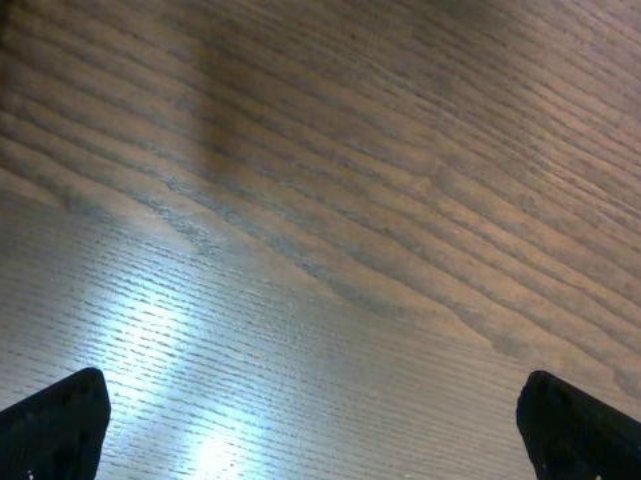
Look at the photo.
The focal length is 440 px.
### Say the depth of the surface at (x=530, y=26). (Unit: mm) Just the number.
202

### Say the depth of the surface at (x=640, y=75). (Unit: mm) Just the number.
215

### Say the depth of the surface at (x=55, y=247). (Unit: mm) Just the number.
187

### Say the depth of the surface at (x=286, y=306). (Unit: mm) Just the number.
209

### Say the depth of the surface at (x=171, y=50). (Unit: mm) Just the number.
179

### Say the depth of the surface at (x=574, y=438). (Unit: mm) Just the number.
77

